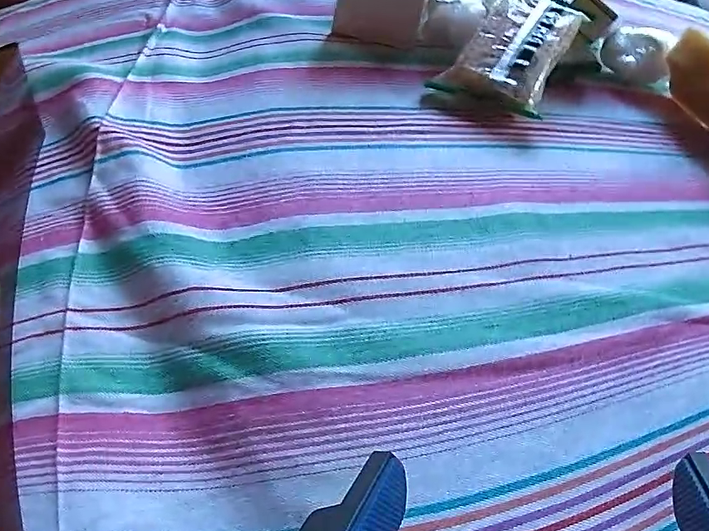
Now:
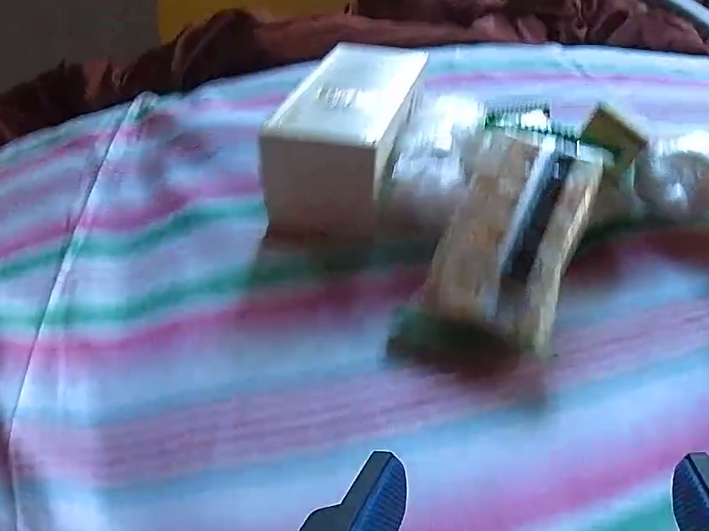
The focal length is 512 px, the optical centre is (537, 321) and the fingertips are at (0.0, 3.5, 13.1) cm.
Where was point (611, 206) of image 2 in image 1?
[583, 53]
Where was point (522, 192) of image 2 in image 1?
[524, 23]
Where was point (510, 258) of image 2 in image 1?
[513, 57]
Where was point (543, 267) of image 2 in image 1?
[536, 65]
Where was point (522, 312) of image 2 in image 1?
[520, 86]
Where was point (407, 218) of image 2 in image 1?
[442, 29]
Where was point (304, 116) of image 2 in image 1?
out of view
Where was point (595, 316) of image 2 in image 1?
[566, 114]
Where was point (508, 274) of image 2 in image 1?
[511, 66]
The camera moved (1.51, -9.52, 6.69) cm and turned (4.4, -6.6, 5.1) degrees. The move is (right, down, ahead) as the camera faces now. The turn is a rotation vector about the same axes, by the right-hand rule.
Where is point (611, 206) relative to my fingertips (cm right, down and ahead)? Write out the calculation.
Same point in image 1: (583, 53)
Lens distortion: too large to triangulate
Depth ≈ 23.1 cm
Right of the camera = (x − centre x) × depth / focal length = (611 − 537) × 23.1 / 512 = 3.3 cm
Down from the camera = (y − centre y) × depth / focal length = (206 − 321) × 23.1 / 512 = -5.2 cm
From the fingertips = (right, down, depth) − fingertips = (3.3, -5.2, 23.1) − (0.0, 3.5, 13.1) = (3.3, -8.7, 10.0) cm
Between the fingers? no
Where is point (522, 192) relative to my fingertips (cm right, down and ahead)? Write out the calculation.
Same point in image 1: (524, 23)
Lens distortion: too large to triangulate
Depth ≈ 19.1 cm
Right of the camera = (x − centre x) × depth / focal length = (522 − 537) × 19.1 / 512 = -0.6 cm
Down from the camera = (y − centre y) × depth / focal length = (192 − 321) × 19.1 / 512 = -4.8 cm
From the fingertips = (right, down, depth) − fingertips = (-0.6, -4.8, 19.1) − (0.0, 3.5, 13.1) = (-0.6, -8.3, 6.0) cm
Between the fingers? no
